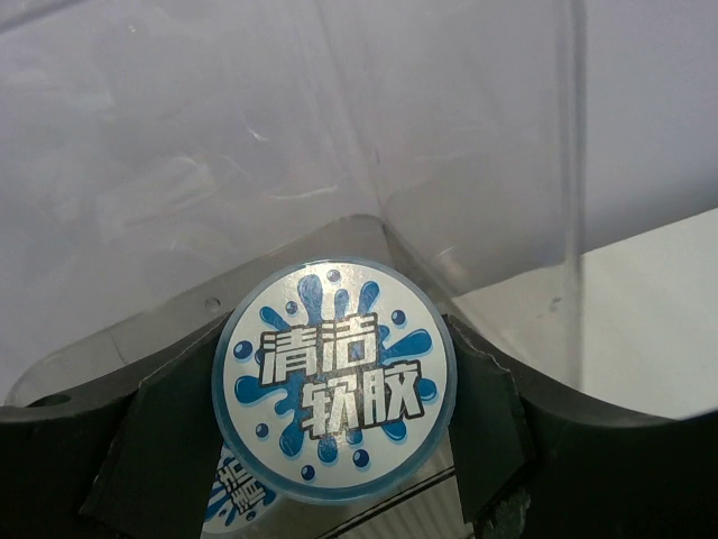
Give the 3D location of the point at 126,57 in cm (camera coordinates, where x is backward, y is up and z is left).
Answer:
(-30.0, 15.1, 16.1)

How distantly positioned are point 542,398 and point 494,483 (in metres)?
0.021

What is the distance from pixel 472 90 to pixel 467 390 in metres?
0.312

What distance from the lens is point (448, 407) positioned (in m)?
0.105

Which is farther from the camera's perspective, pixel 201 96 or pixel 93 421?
pixel 201 96

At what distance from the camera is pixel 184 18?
0.961ft

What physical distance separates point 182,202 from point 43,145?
104 mm

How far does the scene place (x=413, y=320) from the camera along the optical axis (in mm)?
114

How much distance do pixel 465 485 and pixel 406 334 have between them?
1.60 inches

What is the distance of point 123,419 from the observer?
0.071 metres

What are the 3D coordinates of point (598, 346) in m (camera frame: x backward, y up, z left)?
(-0.346, -0.056, -0.190)

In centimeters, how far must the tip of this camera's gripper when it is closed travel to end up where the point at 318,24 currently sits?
25.2

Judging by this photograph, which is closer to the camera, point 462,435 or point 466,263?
point 462,435

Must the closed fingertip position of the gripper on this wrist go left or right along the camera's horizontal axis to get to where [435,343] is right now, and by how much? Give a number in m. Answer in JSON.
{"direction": "right", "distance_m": 0.026}

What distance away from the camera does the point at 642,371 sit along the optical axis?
31.9cm

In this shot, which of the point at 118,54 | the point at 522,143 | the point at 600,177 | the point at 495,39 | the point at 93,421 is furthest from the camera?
the point at 600,177

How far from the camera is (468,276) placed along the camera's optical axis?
1.505 ft

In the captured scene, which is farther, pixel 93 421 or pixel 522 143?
pixel 522 143

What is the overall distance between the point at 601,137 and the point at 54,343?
1.840 ft

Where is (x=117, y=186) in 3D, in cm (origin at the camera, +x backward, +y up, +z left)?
(-35.1, 7.2, 19.5)

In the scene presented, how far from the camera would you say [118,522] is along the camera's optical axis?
7.3cm

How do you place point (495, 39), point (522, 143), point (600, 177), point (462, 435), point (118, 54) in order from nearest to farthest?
1. point (462, 435)
2. point (118, 54)
3. point (495, 39)
4. point (522, 143)
5. point (600, 177)

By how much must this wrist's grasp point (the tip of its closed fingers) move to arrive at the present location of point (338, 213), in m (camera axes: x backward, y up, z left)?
(-0.250, 0.073, 0.013)

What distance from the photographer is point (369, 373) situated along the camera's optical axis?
108mm

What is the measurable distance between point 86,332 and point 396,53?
0.389 m

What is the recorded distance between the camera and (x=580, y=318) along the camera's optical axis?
0.372 m

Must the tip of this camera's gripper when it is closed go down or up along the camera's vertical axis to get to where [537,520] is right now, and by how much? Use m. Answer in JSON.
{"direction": "down", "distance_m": 0.023}
